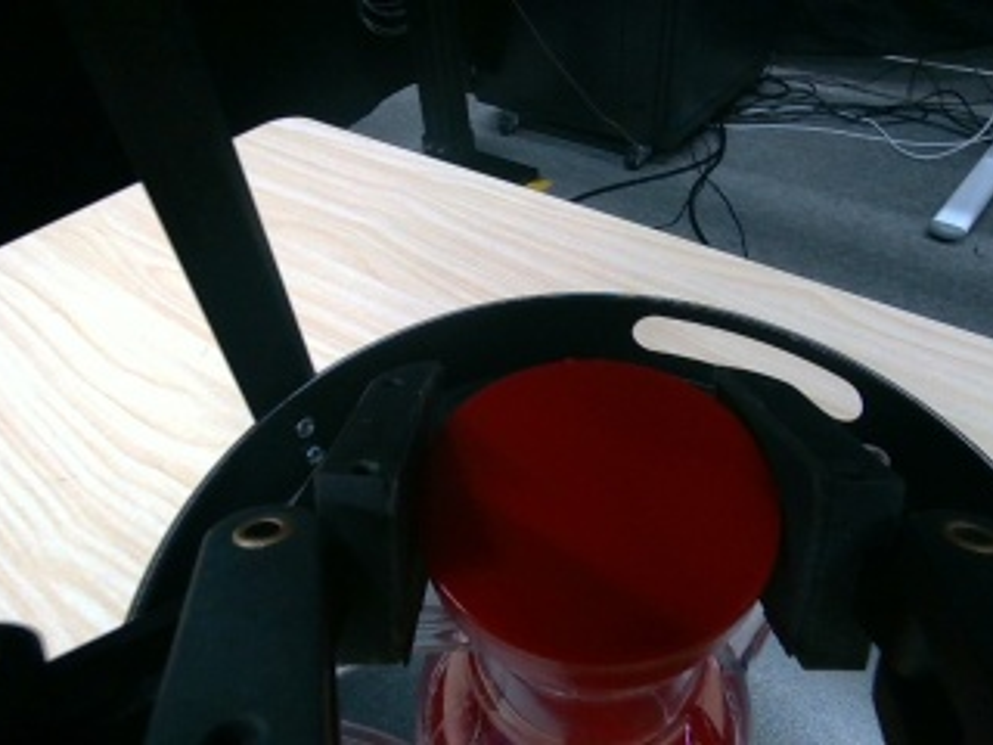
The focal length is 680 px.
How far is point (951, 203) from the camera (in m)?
1.435
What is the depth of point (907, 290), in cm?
131.0
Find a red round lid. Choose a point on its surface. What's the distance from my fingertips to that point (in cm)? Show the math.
Where the fingertips would meet: pixel (570, 411), depth ≈ 11.2 cm
Red round lid: pixel (603, 501), depth ≈ 7.9 cm
Forward = object depth − fingertip depth = 7.9 − 11.2 = -3.3 cm
Right of the fingertips ≈ 0.1 cm
Down from the fingertips ≈ 0.9 cm
Straight-line distance = √(forward² + right² + down²) = √((-3.3)² + 0.1² + 0.9²) = 3.4 cm
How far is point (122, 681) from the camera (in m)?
0.063
